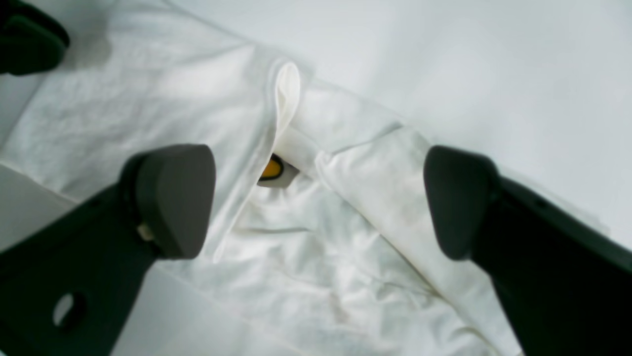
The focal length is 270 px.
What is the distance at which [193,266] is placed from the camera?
231 mm

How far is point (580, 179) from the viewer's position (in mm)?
254

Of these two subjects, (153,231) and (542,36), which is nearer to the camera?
(153,231)

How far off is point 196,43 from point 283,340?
288 mm

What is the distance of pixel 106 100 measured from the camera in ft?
0.839

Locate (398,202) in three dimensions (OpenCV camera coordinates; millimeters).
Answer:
(75, 22, 247)

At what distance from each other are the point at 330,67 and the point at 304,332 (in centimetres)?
24.4

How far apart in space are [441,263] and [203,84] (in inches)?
10.87

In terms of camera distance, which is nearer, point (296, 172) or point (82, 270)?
point (82, 270)

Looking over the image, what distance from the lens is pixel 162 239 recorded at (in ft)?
0.230

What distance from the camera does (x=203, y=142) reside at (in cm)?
25.1

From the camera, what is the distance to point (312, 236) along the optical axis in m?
0.240

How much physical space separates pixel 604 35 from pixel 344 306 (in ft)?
1.280

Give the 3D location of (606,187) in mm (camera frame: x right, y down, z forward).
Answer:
(276, 8, 253)

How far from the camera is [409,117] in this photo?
0.859 feet

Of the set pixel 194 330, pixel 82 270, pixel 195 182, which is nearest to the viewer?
pixel 82 270

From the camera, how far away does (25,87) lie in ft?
0.853

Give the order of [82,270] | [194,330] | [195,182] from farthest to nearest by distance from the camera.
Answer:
[194,330] → [195,182] → [82,270]

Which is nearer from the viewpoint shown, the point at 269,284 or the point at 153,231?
the point at 153,231

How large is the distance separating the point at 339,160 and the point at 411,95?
97 millimetres

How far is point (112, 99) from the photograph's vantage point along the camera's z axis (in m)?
0.256

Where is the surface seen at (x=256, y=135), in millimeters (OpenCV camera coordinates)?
(-56, -41, 255)

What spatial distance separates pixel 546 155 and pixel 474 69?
108mm
